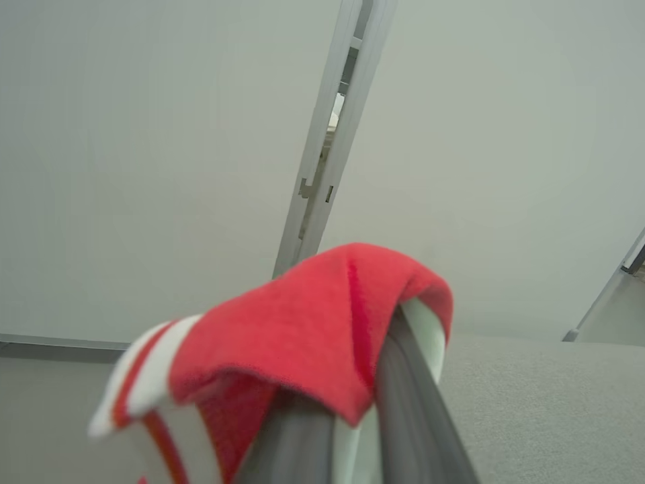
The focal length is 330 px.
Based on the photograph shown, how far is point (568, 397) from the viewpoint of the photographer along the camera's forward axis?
0.459 m

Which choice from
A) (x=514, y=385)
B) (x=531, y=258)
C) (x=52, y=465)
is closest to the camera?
(x=514, y=385)

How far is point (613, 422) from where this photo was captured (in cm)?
43.2

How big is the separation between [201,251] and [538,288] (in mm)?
913

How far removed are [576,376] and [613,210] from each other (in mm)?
593

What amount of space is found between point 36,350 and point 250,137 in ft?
2.045

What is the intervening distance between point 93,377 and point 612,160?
1.283 m

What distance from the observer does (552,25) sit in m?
0.591

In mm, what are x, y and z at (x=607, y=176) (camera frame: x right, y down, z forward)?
(733, -169, 788)

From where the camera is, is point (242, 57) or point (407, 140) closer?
point (242, 57)

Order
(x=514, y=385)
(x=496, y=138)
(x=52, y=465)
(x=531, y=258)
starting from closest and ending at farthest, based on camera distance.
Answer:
(x=514, y=385) → (x=52, y=465) → (x=496, y=138) → (x=531, y=258)

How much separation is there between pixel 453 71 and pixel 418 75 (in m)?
0.070

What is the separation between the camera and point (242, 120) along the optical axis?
56.8 centimetres

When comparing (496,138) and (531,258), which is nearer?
(496,138)

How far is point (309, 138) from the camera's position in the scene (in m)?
0.609

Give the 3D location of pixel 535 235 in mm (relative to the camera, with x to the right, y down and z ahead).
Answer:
(557, -16, 826)

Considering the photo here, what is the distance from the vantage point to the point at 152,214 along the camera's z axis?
0.607 metres

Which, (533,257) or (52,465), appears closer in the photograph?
(52,465)

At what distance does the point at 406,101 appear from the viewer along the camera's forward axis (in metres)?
0.609

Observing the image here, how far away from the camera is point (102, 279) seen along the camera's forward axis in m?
0.642

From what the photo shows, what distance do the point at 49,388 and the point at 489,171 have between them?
98.7 cm

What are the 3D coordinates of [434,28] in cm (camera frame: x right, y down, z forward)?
(19.5, -37.3, 55.7)

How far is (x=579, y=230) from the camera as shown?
852mm
